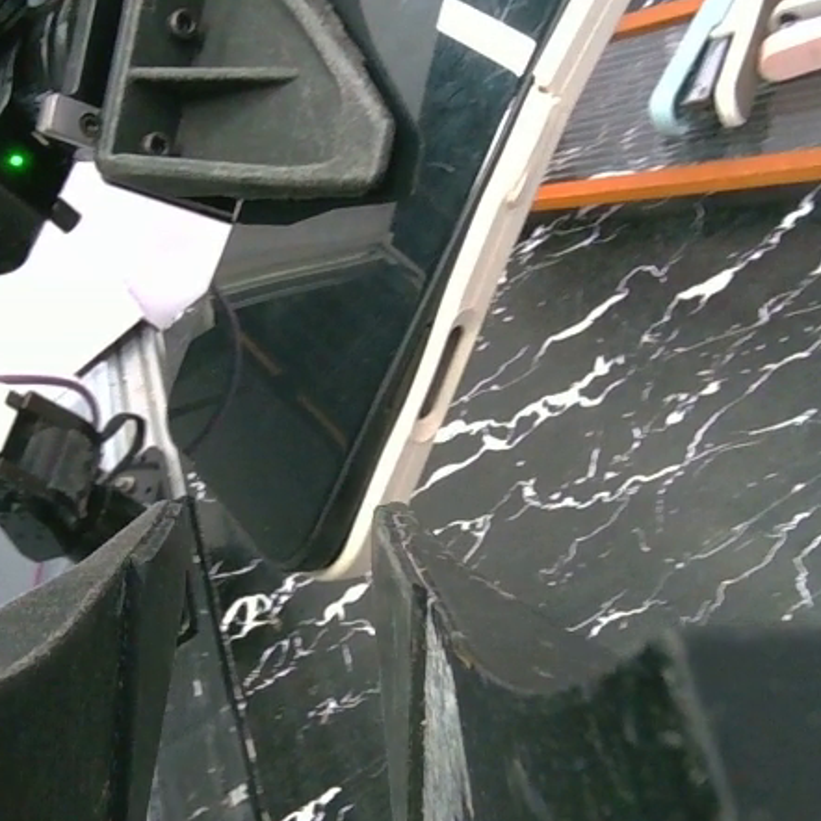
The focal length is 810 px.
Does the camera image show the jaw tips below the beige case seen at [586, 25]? Yes.
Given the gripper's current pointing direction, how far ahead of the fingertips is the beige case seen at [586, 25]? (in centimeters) 4.5 centimeters.
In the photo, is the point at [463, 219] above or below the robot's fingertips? The point at [463, 219] appears above the robot's fingertips in the photo.
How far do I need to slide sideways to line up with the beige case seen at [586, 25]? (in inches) Something like 2.0 inches to the right.
